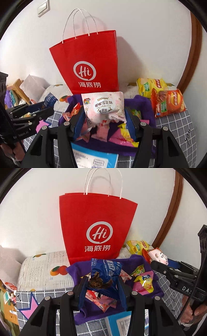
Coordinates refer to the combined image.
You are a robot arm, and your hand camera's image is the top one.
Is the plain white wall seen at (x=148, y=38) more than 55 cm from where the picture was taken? Nope.
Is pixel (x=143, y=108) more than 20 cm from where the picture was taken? Yep.
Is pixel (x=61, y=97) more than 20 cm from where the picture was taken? Yep.
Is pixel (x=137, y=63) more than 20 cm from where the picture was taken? Yep.
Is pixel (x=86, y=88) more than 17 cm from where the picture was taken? Yep.
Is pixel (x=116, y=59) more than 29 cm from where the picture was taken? Nope.
